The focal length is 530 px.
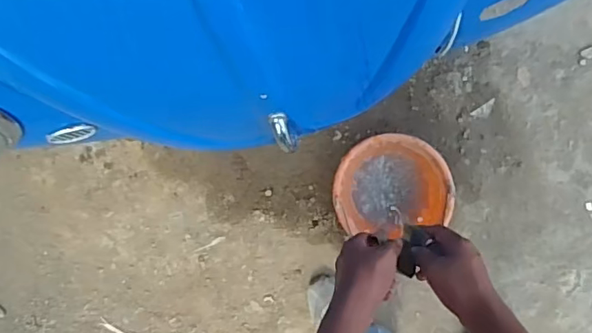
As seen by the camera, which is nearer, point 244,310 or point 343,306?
point 343,306

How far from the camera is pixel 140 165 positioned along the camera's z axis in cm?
126.9

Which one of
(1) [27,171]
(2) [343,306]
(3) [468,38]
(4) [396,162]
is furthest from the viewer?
(1) [27,171]

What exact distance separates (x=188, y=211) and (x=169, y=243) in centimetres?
9.5

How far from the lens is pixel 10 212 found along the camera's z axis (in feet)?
4.263

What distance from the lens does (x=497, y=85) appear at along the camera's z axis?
1.176 m

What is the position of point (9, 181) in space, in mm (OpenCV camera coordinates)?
(-703, 36, 1290)

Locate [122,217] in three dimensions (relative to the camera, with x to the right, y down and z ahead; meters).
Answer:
(-0.421, 0.123, 1.281)

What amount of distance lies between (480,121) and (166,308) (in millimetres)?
864

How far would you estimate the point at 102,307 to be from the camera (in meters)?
1.297

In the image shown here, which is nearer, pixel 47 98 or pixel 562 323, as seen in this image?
pixel 47 98

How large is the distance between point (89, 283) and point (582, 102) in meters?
1.231

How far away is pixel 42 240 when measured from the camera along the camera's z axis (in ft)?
4.271

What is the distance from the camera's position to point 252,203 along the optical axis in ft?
4.092

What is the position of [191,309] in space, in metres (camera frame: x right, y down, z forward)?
(-0.255, 0.349, 1.279)

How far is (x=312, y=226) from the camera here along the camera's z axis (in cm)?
123.3

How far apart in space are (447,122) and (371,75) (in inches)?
19.45

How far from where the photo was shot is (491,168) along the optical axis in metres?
1.193

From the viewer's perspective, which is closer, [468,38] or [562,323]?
[468,38]

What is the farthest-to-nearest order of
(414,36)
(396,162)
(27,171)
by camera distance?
(27,171) → (396,162) → (414,36)

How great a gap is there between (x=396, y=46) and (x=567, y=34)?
0.629m

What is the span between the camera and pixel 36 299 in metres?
1.314

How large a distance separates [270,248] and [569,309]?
2.253 ft
